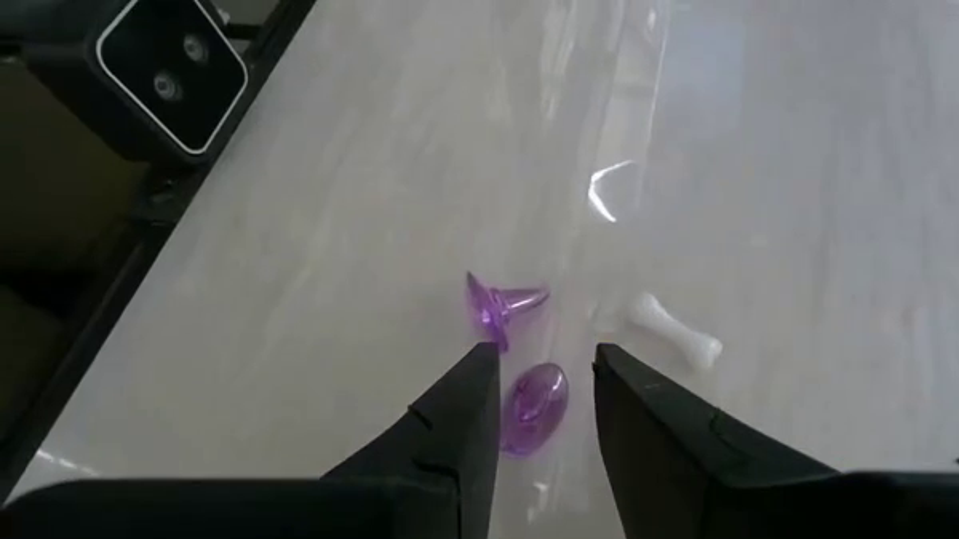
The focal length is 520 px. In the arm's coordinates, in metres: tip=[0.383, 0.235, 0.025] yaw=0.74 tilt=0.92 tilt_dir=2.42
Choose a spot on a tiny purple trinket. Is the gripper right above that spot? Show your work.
Tiny purple trinket: at (537, 397)
Where the gripper would land: (564, 409)
Gap right in the picture ≈ -0.006 m
Gap up in the picture ≈ 0.003 m
Picture right, in the arm's axes = (cos(yaw), sin(yaw)) = (cos(0.74), sin(0.74)) = (0.738, 0.674)
Picture up, in the arm's axes = (-sin(yaw), cos(yaw)) = (-0.674, 0.738)
Move = gap right · picture right + gap up · picture up = -0.006 · (0.738, 0.674) + 0.003 · (-0.674, 0.738) = (-0.006, -0.002) m
Goal = tip + move = (0.383, 0.235) + (-0.006, -0.002) = (0.377, 0.233) m
Distance to move = √((-0.006)² + (-0.002)²) = 0.006 m
Lined up (within 0.02 m)? 0.006 < 0.02, so yes
